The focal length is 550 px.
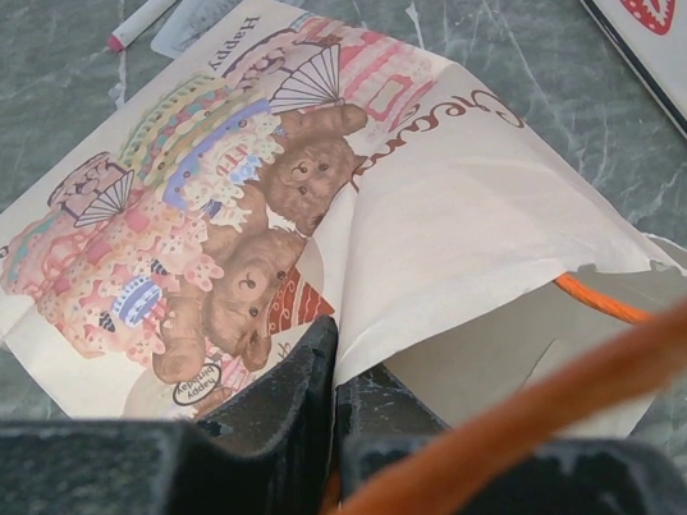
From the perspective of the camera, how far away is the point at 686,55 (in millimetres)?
409

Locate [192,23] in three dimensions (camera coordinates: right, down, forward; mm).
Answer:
(-113, -176, 420)

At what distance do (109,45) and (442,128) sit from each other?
0.331 meters

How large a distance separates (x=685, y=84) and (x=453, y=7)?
0.184m

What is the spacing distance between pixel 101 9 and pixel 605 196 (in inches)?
15.76

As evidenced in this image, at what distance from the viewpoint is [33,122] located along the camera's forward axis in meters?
0.399

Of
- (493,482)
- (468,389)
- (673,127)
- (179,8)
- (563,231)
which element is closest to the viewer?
(493,482)

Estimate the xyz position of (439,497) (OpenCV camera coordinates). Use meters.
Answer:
(0.006, 0.014, 0.031)

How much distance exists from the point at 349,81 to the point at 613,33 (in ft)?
0.876

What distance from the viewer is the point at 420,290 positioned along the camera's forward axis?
0.132m

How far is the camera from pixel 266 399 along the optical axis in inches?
3.59

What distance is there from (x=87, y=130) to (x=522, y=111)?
1.024 ft

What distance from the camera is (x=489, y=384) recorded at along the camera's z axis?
12.69 inches

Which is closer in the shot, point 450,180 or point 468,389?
point 450,180

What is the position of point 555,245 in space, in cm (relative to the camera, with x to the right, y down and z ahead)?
(5.6, -0.3, 14.3)

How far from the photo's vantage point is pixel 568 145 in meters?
0.391

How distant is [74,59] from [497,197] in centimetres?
37.8

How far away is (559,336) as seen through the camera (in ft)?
1.075

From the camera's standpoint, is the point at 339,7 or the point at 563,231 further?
the point at 339,7

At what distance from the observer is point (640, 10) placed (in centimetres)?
42.2

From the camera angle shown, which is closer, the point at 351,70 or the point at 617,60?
the point at 351,70

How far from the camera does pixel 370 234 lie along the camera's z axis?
0.154m

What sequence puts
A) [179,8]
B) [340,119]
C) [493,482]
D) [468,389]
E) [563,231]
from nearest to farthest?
[493,482]
[563,231]
[340,119]
[468,389]
[179,8]
